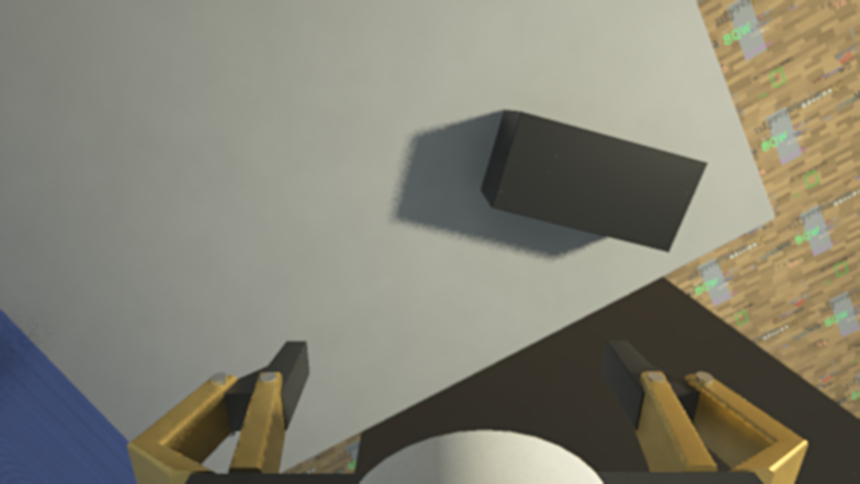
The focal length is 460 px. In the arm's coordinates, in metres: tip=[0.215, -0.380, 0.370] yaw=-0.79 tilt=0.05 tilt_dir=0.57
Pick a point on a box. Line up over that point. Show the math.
Box: at (589, 180)
Spot straight below the gripper: (431, 182)
Gap right in the image: about 0.146 m
Gap up in the image: about 0.018 m
Image right, in the arm's axes = (cos(yaw), sin(yaw)) = (cos(-0.79), sin(-0.79)) = (0.704, -0.710)
Image up, in the arm's axes = (-sin(yaw), cos(yaw)) = (0.710, 0.704)
Move = gap right * image right + gap up * image up = 0.146 * (0.704, -0.710) + 0.018 * (0.710, 0.704) = (0.116, -0.091) m
Goal = tip + move = (0.215, -0.380) + (0.116, -0.091) = (0.331, -0.471) m
Length of the move = sqrt(0.116^2 + (-0.091)^2) = 0.147 m
Lined up to begin with (within 0.02 m)? 0.147 >= 0.02, so no
